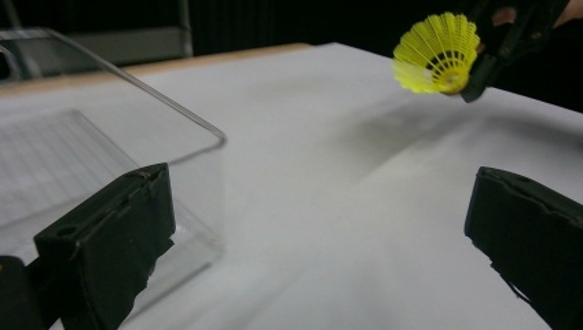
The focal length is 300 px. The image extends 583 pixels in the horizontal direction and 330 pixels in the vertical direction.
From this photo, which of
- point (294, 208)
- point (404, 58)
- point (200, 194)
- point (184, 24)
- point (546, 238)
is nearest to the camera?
point (546, 238)

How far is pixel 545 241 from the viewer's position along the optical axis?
0.066m

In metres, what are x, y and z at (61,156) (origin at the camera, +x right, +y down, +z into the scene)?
(-0.188, -0.008, 0.241)

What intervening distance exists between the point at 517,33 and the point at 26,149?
423mm

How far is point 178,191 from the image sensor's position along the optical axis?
0.412 feet

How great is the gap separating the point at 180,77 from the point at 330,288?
0.366m

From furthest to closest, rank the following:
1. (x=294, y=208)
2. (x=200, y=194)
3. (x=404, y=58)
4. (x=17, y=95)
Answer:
1. (x=17, y=95)
2. (x=404, y=58)
3. (x=294, y=208)
4. (x=200, y=194)

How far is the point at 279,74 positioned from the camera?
18.78 inches

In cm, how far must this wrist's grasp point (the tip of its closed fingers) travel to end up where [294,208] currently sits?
11.2

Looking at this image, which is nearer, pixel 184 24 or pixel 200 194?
pixel 200 194

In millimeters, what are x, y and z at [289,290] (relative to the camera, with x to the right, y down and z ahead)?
(-1, 70, 167)

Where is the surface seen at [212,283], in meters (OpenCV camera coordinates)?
(-0.044, 0.066, 0.165)

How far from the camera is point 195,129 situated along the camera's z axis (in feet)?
0.508

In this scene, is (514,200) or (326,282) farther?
(326,282)

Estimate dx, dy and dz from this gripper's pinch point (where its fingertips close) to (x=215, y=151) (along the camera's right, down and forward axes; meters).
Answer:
(-0.043, -0.013, 0.017)

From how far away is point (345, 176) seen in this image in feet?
0.863

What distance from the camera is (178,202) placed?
0.423 ft

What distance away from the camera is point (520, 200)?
7.2 centimetres

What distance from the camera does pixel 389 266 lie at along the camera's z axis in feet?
0.620

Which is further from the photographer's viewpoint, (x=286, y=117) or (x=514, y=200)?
(x=286, y=117)

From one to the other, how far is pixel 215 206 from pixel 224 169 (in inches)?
4.07

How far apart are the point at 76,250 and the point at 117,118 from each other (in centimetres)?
21.1

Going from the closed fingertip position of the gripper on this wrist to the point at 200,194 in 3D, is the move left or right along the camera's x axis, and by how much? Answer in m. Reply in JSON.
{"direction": "left", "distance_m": 0.052}

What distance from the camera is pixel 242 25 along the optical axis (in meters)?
2.149

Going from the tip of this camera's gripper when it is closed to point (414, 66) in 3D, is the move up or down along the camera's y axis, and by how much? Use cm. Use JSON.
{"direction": "up", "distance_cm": 9.2}

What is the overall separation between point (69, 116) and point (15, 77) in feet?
0.181

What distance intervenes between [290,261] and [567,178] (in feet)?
1.031
